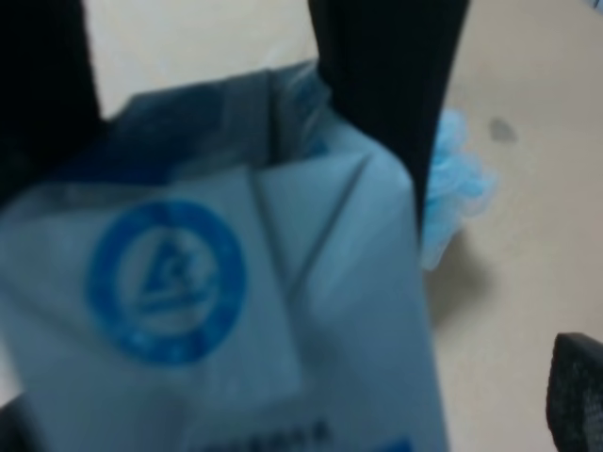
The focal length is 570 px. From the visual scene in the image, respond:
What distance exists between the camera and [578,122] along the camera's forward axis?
44.1 cm

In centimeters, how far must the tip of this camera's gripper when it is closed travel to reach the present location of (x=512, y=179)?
33.9

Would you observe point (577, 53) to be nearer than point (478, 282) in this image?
No

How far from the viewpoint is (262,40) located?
0.412m

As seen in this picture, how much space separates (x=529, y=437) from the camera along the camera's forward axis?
32.8 cm

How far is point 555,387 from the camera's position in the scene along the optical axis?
0.394 feet

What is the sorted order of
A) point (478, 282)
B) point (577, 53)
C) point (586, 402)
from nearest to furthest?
point (586, 402)
point (478, 282)
point (577, 53)

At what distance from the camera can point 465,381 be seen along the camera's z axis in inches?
13.37

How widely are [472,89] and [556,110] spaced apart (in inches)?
2.58

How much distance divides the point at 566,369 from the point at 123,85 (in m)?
0.350

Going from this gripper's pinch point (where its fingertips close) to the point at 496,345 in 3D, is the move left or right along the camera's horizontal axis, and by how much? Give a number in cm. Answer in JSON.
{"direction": "right", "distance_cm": 11.7}

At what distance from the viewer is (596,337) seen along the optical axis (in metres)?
0.359

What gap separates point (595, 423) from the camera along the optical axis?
10.7cm

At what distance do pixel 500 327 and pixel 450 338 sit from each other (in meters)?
0.036

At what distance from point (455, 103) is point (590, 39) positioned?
0.139 metres

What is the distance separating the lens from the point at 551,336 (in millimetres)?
360

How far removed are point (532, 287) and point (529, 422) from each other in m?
0.088

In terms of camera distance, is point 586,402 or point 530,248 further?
point 530,248

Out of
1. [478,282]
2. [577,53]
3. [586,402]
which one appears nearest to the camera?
[586,402]

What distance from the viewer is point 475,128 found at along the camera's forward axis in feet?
1.429

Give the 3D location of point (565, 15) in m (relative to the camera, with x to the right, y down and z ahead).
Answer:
(0.227, -0.183, 0.489)

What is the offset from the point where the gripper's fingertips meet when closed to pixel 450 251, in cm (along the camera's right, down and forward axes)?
(9.7, -1.6, 26.3)

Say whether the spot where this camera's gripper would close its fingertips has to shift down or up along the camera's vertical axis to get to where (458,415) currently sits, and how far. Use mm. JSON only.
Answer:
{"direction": "down", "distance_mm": 76}

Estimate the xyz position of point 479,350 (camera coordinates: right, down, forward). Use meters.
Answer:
(0.110, 0.074, 0.351)

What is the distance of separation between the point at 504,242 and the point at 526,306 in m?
0.047

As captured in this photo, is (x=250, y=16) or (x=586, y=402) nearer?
(x=586, y=402)

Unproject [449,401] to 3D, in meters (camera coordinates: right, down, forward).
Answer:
(0.086, 0.099, 0.328)
